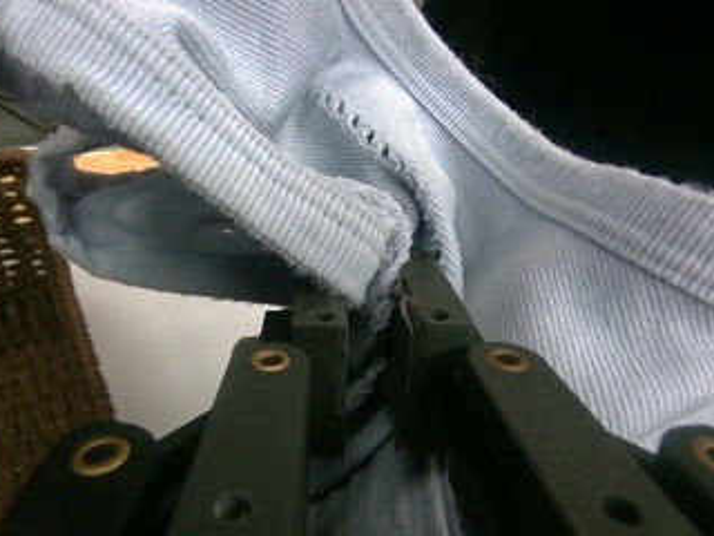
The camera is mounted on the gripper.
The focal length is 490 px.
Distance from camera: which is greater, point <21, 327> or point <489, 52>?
point <489, 52>
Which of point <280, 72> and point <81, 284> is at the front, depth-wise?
point <280, 72>
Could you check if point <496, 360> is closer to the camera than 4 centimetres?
no
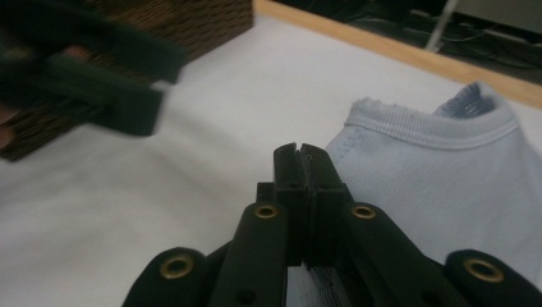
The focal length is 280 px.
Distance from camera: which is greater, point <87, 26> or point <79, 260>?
point <79, 260>
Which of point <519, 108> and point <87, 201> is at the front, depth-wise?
point <87, 201>
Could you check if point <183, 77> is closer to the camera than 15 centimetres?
no
